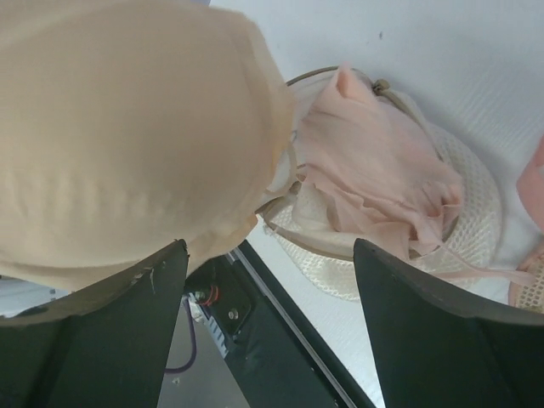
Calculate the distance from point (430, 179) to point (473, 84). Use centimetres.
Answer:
approx. 9.0 centimetres
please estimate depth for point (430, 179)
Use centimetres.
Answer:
approx. 21.6 centimetres
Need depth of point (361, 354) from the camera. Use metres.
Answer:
approx. 0.316 metres
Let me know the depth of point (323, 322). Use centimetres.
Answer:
approx. 34.6 centimetres
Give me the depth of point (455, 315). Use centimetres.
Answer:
approx. 6.8 centimetres
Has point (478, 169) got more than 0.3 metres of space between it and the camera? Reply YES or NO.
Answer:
NO
